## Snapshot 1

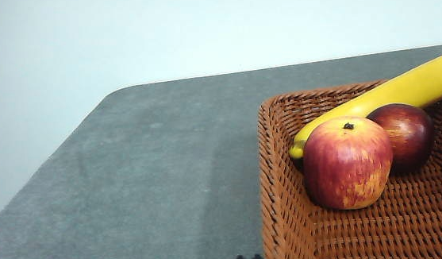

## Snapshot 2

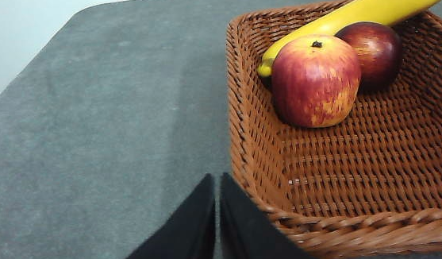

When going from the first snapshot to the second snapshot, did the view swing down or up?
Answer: down
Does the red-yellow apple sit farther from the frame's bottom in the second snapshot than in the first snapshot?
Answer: yes
